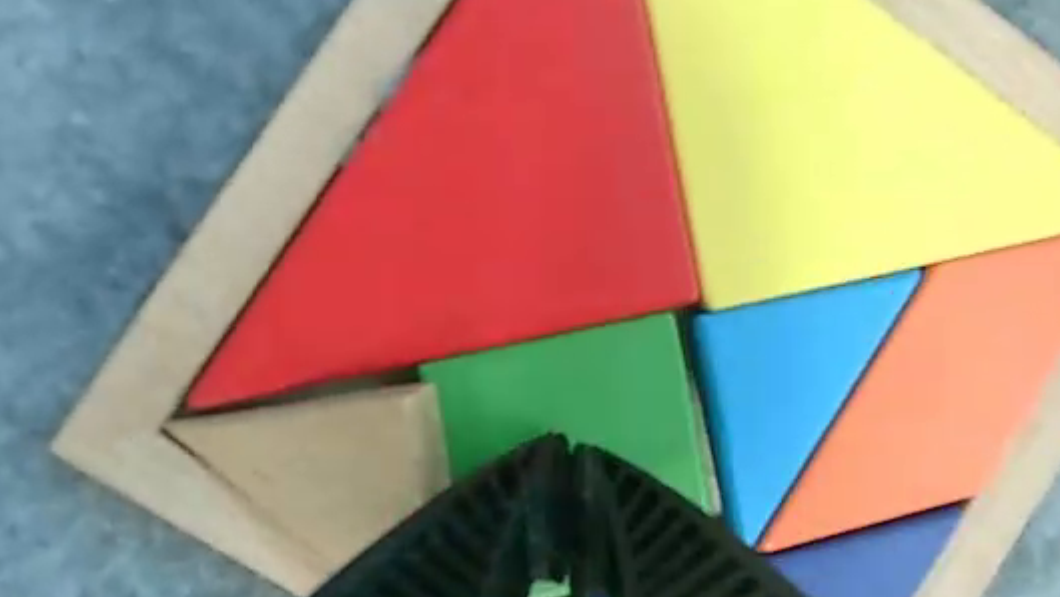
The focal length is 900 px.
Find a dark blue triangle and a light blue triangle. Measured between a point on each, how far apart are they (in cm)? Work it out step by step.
Dark blue triangle: at (866, 583), depth ~ 13.1 cm
Light blue triangle: at (796, 385), depth ~ 12.6 cm
Gap in the image plane ~ 3.1 cm
Depth gap = 13.1 - 12.6 = 0.5 cm
Total distance = sqrt(gap in the image plane**2 + depth gap**2) = sqrt(3.1**2 + 0.5**2) = 3.1 cm
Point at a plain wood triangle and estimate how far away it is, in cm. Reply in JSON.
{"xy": [327, 455], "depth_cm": 12.1}
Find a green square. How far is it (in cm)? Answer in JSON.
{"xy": [568, 385], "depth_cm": 12.2}
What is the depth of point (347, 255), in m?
0.116
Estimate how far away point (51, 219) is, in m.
0.119
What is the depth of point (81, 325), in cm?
12.0
